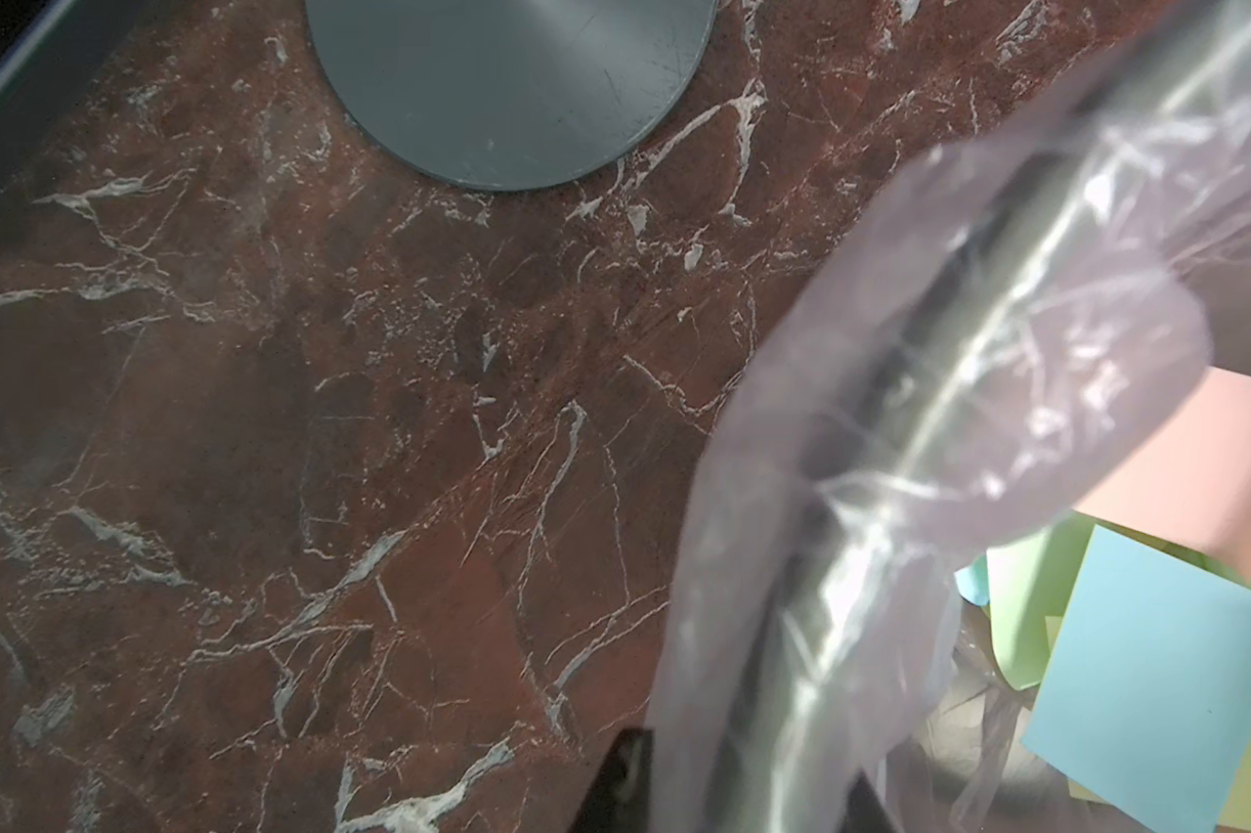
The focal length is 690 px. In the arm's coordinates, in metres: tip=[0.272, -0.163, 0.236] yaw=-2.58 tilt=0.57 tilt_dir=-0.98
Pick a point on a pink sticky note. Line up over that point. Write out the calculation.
Pink sticky note: at (1207, 484)
Where the gripper would land: (724, 752)
Error right in the picture ≈ 0.138 m
Error up in the picture ≈ 0.028 m
Picture right, in the arm's axes = (cos(yaw), sin(yaw)) = (cos(-2.58), sin(-2.58)) = (-0.846, -0.533)
Picture up, in the arm's axes = (-sin(yaw), cos(yaw)) = (0.533, -0.846)
Move = error right * picture right + error up * picture up = 0.138 * (-0.846, -0.533) + 0.028 * (0.533, -0.846) = (-0.102, -0.097) m
Target = tip + move = (0.272, -0.163) + (-0.102, -0.097) = (0.170, -0.260) m
Distance to move = sqrt((-0.102)^2 + (-0.097)^2) = 0.141 m
Lined up to begin with (within 0.02 m)? 0.141 >= 0.02, so no
